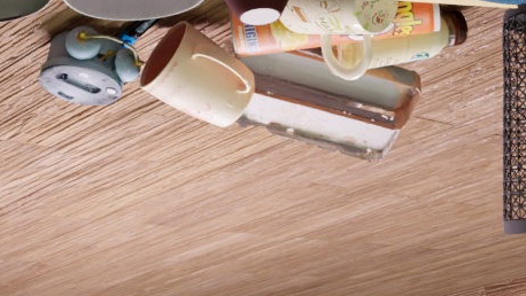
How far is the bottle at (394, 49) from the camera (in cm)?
116.6
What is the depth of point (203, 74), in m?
1.079
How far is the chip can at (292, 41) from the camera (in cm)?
109.0
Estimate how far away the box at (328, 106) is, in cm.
122.1
